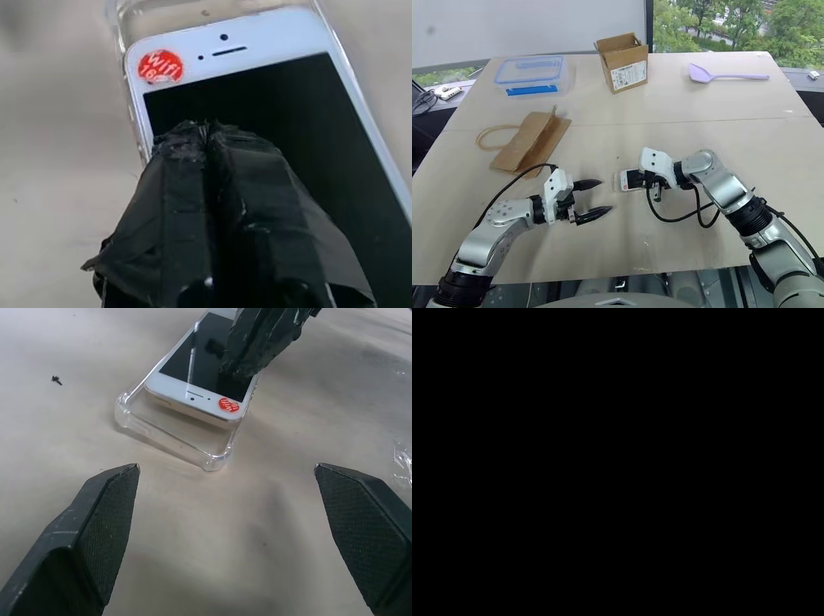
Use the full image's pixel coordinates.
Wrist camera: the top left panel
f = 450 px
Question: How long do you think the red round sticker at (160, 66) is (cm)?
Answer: About 1.2 cm.

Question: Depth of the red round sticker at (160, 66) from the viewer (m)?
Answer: About 0.119 m.

